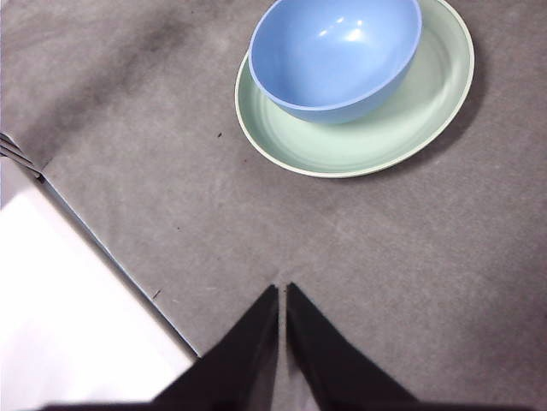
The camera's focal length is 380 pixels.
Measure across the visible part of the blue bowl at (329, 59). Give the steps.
Real size ≈ 12.7 cm
Edges: (249, 61), (409, 61)
Size in pixels = 409 - 249 = 160 px
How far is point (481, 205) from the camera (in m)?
0.279
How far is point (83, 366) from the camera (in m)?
0.326
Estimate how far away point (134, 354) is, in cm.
31.6
